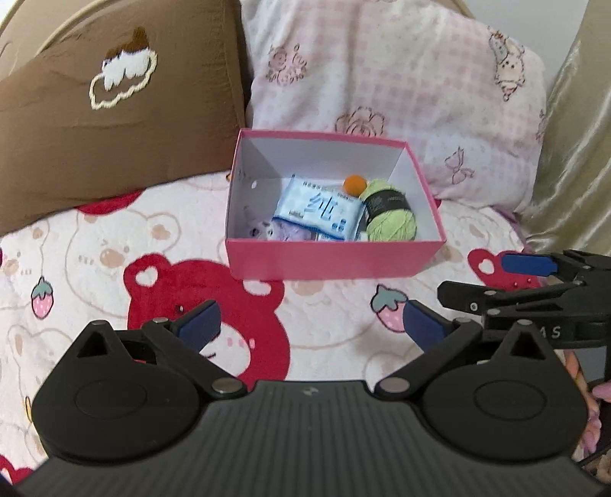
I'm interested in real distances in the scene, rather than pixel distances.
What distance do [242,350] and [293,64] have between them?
42.1 centimetres

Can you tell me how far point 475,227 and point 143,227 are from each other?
0.613m

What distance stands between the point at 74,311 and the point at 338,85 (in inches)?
21.44

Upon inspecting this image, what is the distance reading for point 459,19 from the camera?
342mm

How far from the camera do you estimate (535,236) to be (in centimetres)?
72.5

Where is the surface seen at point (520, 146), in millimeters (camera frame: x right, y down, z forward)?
(441, -184, 451)

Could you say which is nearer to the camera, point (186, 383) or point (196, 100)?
point (186, 383)

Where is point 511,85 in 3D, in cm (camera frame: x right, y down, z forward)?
(39.6, -29.1, 39.2)

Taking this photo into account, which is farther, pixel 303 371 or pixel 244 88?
pixel 244 88

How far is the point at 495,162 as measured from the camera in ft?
1.536

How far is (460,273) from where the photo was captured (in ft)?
1.438

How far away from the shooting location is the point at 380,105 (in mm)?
442

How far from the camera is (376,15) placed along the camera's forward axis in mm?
339

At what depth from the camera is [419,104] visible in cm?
43.5

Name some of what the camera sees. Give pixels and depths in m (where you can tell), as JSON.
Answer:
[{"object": "orange ball", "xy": [354, 183], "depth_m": 0.465}, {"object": "bear-print blanket", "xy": [114, 267], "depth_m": 0.366}, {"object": "gold cover", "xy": [573, 152]}, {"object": "purple plush toy", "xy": [267, 231], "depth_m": 0.400}, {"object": "pink box", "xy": [328, 263], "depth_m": 0.365}, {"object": "green yarn ball", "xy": [389, 218], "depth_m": 0.406}]

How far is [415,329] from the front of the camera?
12.2cm

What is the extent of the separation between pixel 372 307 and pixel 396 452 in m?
0.368

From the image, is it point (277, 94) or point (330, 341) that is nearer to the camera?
point (330, 341)
